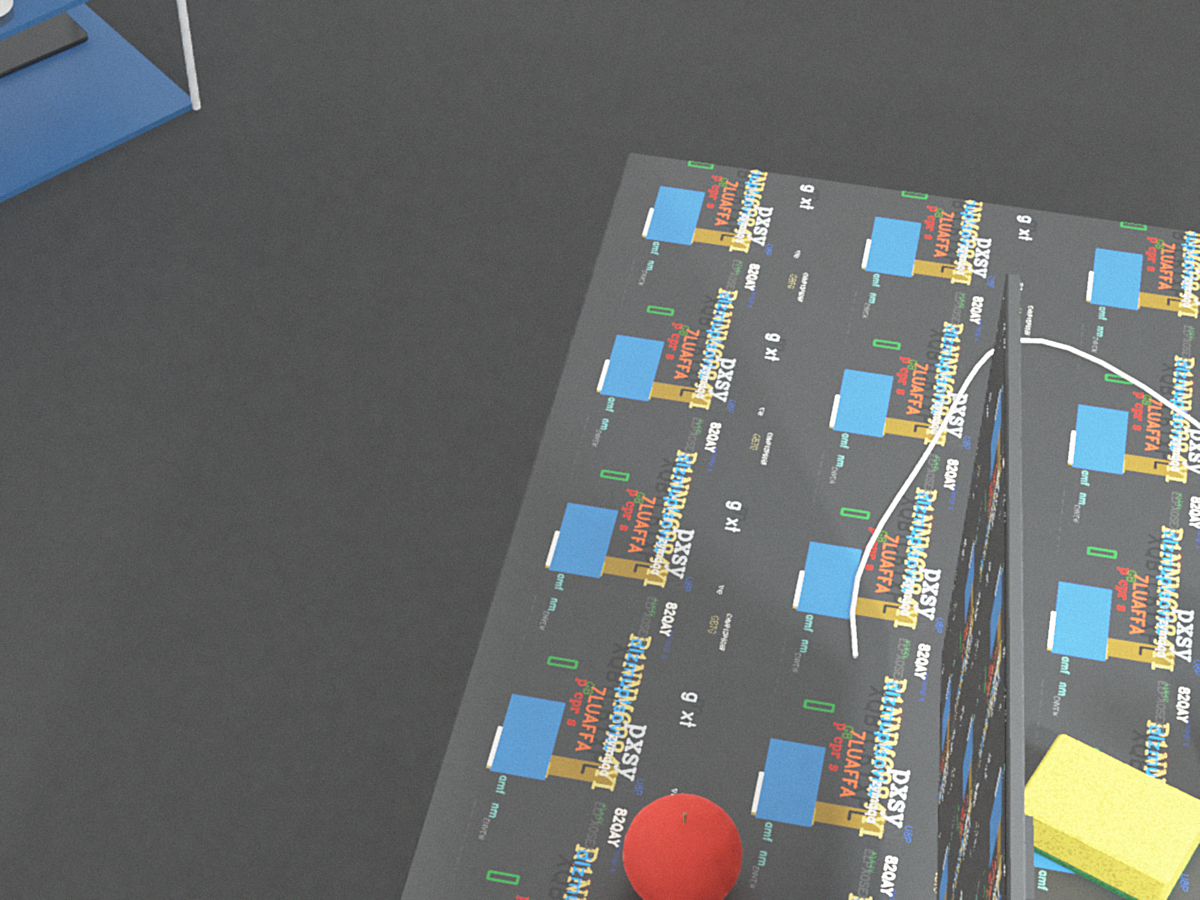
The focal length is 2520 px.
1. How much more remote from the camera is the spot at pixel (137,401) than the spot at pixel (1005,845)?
Estimated 1.70 m.
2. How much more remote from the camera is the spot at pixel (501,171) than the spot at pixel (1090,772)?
Estimated 1.47 m.
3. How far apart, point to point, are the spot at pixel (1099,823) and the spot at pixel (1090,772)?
Approximately 0.04 m.
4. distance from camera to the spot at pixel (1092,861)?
The spot at pixel (1092,861) sits about 1.68 m away.
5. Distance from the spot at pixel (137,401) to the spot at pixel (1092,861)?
approx 1.53 m
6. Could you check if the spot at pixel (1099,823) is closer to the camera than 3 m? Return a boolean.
True
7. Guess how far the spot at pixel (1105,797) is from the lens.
It's 1.70 m away.
